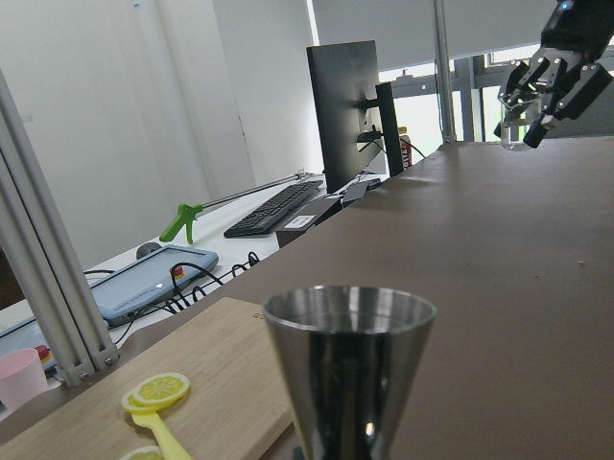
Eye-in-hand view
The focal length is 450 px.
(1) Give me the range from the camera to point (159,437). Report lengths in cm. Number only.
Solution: 40.0
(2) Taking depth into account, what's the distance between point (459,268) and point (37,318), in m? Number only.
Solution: 0.547
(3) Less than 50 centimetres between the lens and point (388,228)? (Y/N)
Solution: N
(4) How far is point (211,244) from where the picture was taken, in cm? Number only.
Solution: 123.0
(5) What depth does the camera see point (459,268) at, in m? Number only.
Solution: 0.645
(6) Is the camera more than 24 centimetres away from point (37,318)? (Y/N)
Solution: Y
